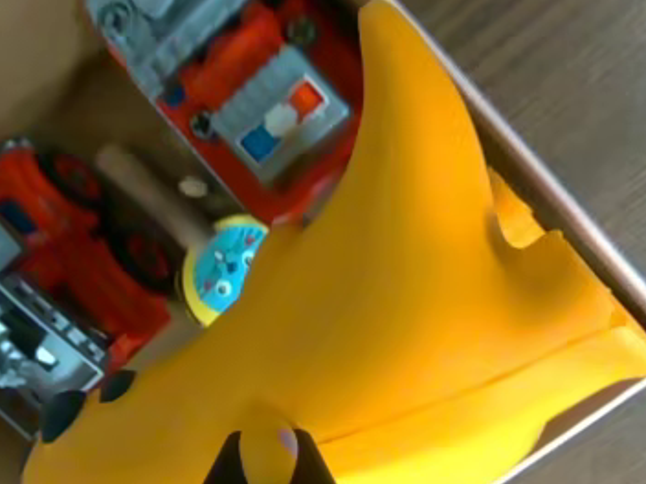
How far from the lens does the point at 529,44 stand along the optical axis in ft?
0.744

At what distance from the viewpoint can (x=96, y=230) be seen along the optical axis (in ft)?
0.726

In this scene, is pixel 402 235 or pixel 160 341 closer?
pixel 402 235

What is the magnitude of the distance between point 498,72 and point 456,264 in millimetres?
161

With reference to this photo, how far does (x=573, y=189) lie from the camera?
0.765 feet

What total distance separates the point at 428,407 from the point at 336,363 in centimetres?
1.5

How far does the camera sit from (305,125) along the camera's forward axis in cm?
15.7

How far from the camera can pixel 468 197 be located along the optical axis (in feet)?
0.302

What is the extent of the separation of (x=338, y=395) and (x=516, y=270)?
0.032m

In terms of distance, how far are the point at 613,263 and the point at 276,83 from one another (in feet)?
0.302

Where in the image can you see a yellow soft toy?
(423, 286)

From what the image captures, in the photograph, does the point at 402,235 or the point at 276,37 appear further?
the point at 276,37

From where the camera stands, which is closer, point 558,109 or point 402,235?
point 402,235

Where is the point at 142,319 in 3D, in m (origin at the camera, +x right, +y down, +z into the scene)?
(-0.066, 0.028, 0.211)

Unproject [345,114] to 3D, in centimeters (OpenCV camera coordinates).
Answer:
(0.6, -3.4, 16.0)

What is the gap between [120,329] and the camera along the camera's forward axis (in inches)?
7.96

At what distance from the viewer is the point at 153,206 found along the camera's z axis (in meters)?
0.237

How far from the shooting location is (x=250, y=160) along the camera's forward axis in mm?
159
